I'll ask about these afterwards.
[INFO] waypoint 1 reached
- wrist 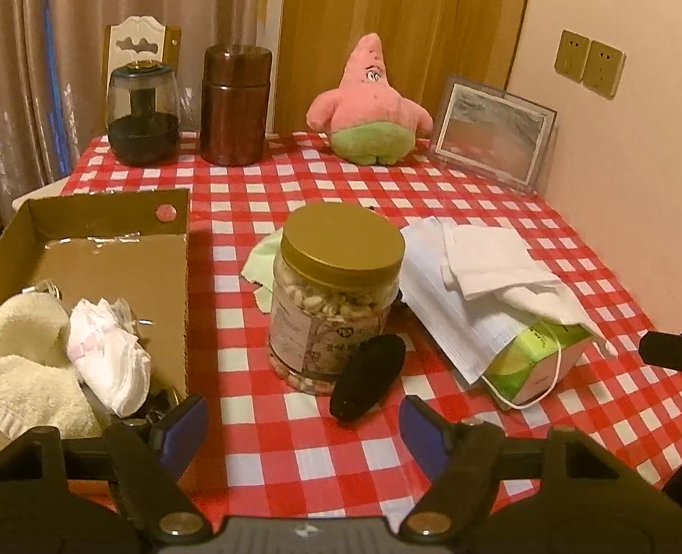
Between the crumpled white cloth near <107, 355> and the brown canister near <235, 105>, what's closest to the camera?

the crumpled white cloth

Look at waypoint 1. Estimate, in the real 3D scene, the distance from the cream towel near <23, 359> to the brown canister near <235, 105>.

509 millimetres

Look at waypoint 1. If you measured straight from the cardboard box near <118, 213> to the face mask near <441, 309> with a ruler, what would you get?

389 millimetres

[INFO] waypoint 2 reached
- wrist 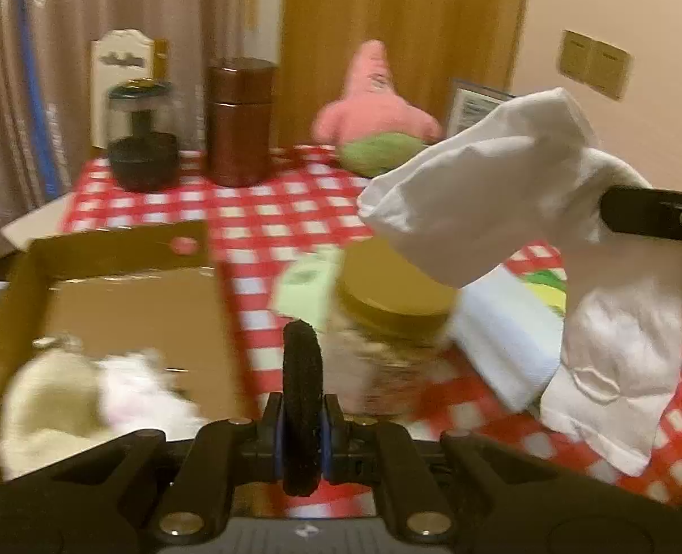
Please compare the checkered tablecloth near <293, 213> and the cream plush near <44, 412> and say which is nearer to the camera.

the cream plush

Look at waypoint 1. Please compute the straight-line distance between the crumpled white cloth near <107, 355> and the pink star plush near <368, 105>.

576 millimetres

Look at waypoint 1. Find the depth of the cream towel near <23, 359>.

248 millimetres

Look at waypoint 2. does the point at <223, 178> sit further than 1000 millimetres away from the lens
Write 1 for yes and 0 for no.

0

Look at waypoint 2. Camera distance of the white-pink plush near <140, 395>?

273 millimetres

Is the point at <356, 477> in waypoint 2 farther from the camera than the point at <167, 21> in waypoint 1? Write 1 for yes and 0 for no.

0

